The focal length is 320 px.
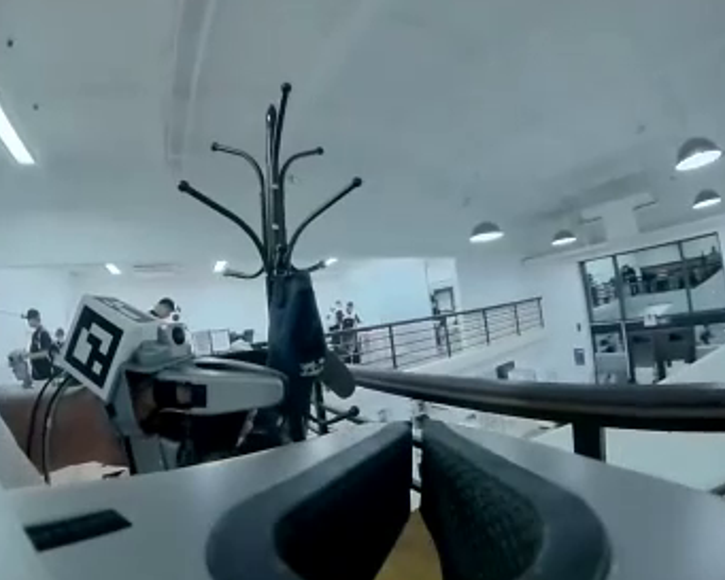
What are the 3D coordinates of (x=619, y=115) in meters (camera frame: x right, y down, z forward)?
(3.271, -2.257, 2.999)

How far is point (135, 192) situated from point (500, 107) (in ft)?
16.30

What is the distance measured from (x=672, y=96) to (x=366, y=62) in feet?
12.43

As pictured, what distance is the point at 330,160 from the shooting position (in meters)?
4.24

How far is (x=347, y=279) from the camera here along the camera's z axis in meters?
5.88

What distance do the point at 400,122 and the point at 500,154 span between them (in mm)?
1639

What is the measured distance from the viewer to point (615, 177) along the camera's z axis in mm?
4493

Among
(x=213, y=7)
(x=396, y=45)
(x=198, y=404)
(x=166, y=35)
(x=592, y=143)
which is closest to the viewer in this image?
(x=198, y=404)

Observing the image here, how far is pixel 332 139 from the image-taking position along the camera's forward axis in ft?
12.46

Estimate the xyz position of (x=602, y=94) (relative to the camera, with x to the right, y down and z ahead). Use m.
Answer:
(2.756, -2.299, 2.725)

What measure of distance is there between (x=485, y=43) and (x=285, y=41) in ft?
5.98

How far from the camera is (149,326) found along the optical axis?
0.879ft

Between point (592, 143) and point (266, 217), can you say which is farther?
point (592, 143)

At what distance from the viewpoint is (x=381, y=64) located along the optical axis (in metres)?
2.68

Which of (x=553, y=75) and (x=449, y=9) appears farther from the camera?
(x=553, y=75)

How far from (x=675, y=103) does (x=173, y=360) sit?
526.4 centimetres

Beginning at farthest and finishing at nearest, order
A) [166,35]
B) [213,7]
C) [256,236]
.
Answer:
1. [166,35]
2. [213,7]
3. [256,236]

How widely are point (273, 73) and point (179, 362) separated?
331.8cm

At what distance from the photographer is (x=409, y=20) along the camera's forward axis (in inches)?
85.55

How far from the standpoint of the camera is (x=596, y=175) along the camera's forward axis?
4511 millimetres

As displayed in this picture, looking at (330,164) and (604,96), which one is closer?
(604,96)

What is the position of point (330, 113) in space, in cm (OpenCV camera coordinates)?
(-40.5, -198.0, 335.3)

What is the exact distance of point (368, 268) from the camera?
5988 millimetres
